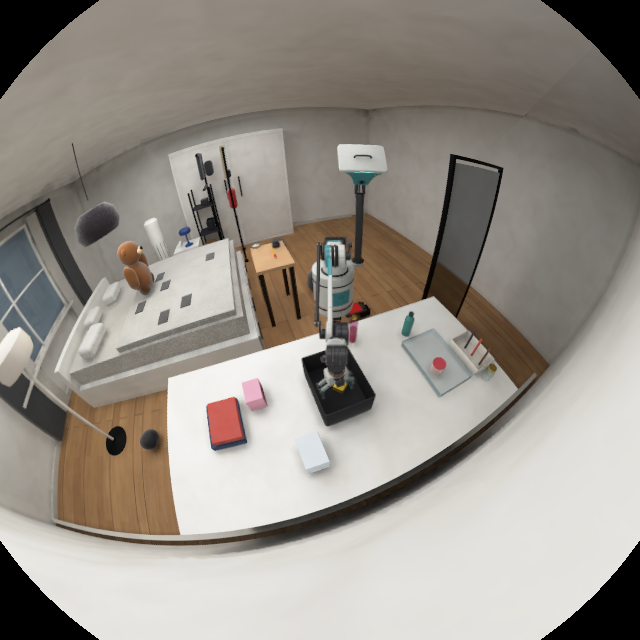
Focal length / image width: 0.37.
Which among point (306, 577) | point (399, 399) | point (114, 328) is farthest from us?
point (114, 328)

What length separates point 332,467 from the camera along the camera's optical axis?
0.79 metres

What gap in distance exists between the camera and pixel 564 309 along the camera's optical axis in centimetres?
169.1

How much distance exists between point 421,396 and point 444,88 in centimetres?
293.1

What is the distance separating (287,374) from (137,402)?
7.408 ft

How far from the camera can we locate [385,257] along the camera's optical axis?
3.85m

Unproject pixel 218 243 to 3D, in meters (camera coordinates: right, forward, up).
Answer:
(-1.494, 3.102, 1.126)

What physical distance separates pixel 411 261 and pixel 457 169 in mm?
2581

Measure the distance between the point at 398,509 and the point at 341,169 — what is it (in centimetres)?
146.2

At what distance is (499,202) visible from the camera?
85.70 inches

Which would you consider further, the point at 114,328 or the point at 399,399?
the point at 114,328

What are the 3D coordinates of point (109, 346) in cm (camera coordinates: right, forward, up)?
(-230.4, 182.1, -29.0)

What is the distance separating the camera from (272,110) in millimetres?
3210

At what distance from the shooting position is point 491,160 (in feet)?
6.49

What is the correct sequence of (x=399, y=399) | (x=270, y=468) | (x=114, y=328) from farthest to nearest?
(x=114, y=328), (x=399, y=399), (x=270, y=468)

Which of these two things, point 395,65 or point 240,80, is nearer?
point 395,65

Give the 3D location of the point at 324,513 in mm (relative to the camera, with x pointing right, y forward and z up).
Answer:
(33, 1292, -1402)

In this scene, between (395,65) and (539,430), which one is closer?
(539,430)

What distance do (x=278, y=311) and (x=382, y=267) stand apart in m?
1.82

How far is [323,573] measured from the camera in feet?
0.60

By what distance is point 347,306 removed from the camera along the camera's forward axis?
5.487 ft

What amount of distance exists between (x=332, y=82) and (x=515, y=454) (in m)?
3.25

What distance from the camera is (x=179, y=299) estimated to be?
2.18 meters
